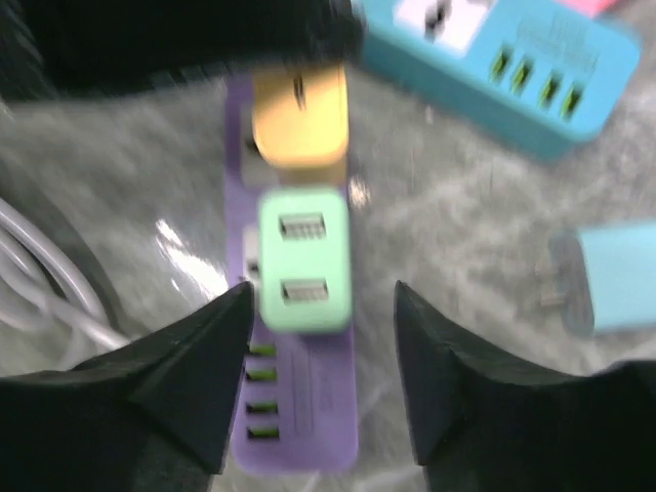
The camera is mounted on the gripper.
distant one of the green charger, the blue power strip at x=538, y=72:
the blue power strip
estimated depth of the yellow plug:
12 cm
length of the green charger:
4 cm
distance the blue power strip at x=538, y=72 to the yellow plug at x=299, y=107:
10 cm
